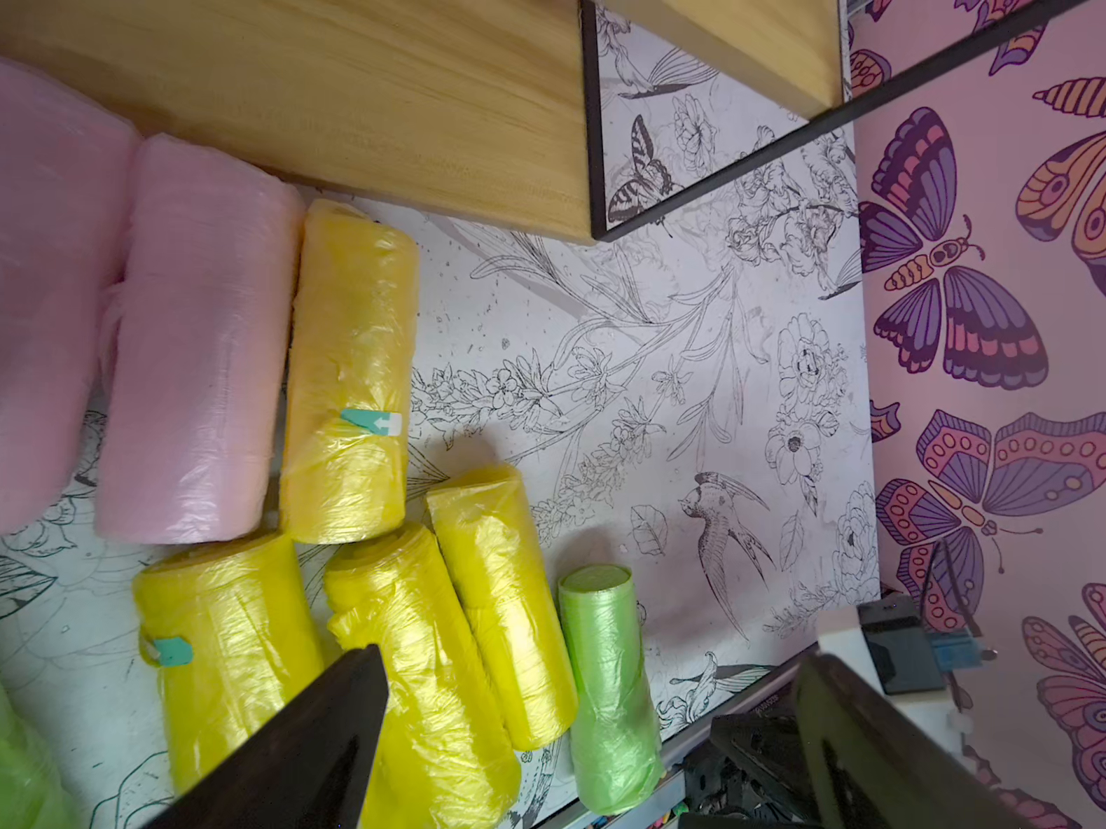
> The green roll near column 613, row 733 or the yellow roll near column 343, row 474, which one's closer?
the yellow roll
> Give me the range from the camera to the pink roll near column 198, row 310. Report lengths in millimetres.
roughly 177 mm
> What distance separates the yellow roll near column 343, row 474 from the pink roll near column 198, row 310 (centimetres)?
roughly 7.8 cm
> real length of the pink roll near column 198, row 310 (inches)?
roughly 5.4 in
